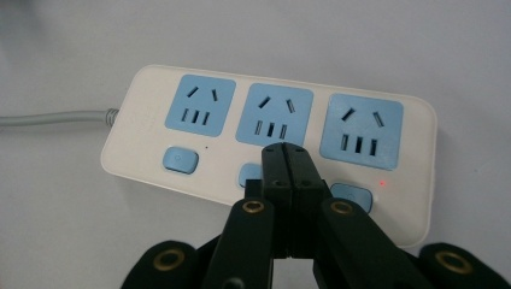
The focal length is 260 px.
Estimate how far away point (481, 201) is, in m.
0.128
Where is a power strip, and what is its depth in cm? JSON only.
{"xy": [201, 117], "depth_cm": 14.1}
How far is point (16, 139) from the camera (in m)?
0.202
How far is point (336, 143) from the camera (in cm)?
12.2
